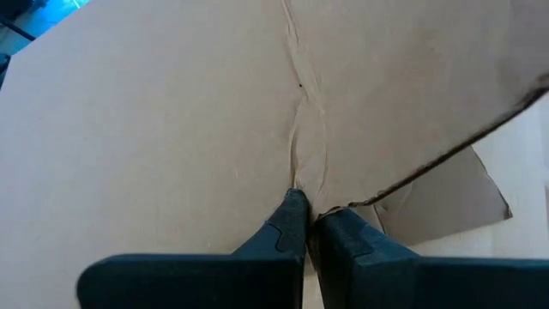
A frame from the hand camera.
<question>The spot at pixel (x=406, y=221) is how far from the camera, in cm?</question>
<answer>33.0 centimeters</answer>
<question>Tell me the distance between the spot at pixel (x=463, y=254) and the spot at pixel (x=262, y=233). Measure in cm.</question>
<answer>31.7 centimeters</answer>
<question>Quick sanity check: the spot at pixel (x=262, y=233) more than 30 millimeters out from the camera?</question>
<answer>yes</answer>
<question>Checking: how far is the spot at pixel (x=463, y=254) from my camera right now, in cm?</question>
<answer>29.6 centimeters</answer>
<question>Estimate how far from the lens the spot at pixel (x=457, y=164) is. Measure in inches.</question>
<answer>13.0 inches</answer>
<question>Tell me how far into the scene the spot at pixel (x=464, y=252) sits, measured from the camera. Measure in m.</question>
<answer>0.297 meters</answer>
